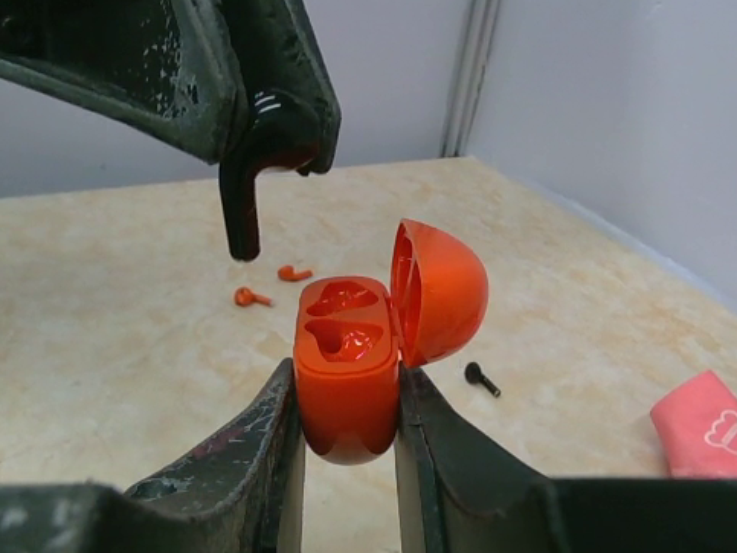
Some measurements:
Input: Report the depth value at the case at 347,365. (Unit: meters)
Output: about 0.109 meters
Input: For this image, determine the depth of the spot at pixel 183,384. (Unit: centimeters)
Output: about 41.7 centimeters
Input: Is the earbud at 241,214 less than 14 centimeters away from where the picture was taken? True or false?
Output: true
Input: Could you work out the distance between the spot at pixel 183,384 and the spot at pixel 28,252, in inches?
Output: about 9.1 inches
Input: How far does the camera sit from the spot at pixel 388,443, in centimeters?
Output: about 11.8 centimeters
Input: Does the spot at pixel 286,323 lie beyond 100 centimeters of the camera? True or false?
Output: false
